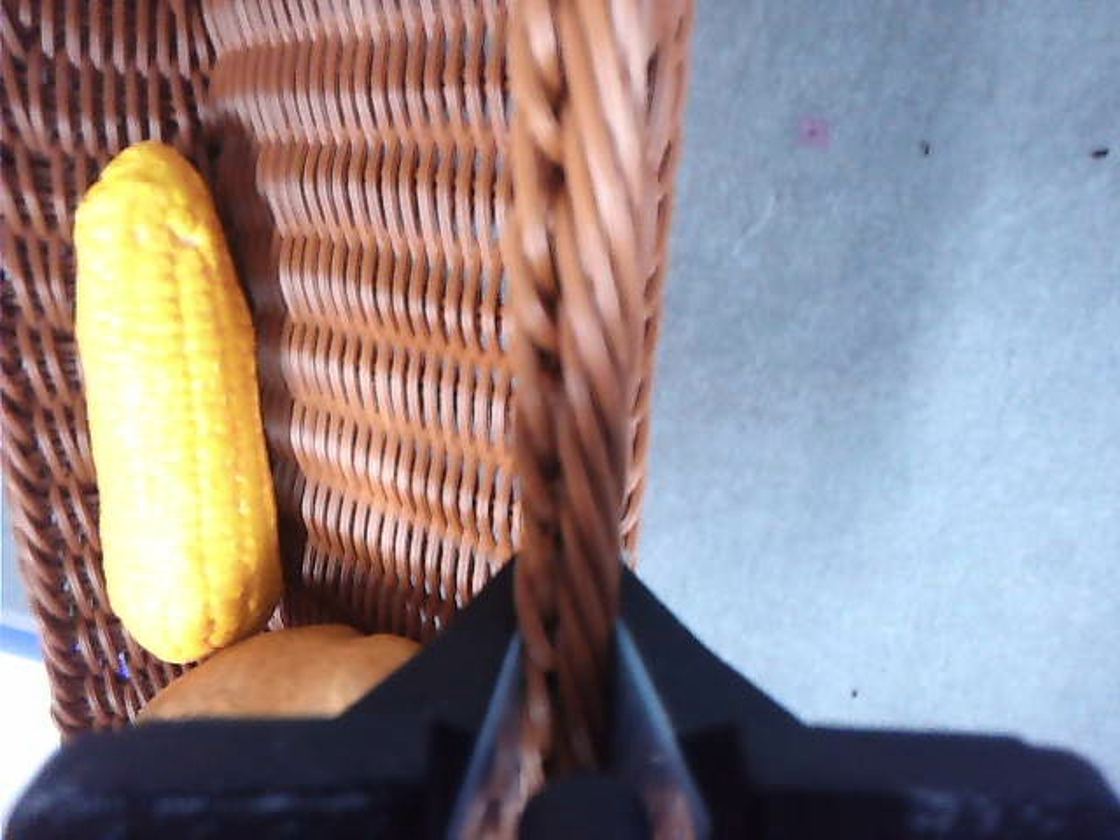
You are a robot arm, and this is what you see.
Q1. Give an estimate of the overall length of the bumpy yellow vegetable seen at [177, 394].
(A) 293 mm
(B) 135 mm
(C) 1379 mm
(D) 635 mm
A1. B

Q2. Q: distance between the bumpy yellow vegetable seen at [177, 394] and the tan-orange potato seen at [282, 672]?
(A) 29 mm
(B) 75 mm
(C) 119 mm
(D) 47 mm
A2. B

Q3. What is the distance between the camera and the tan-orange potato seen at [282, 672]?
(A) 190 mm
(B) 48 mm
(C) 24 mm
(D) 95 mm
A3. A

